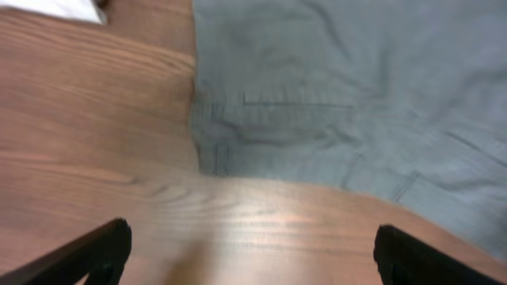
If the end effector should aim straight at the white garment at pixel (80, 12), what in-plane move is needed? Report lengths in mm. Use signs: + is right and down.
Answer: -165, -78
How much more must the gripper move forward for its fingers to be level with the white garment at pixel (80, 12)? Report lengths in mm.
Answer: 202
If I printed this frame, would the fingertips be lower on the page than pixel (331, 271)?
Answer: no
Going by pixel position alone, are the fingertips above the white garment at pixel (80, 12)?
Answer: no
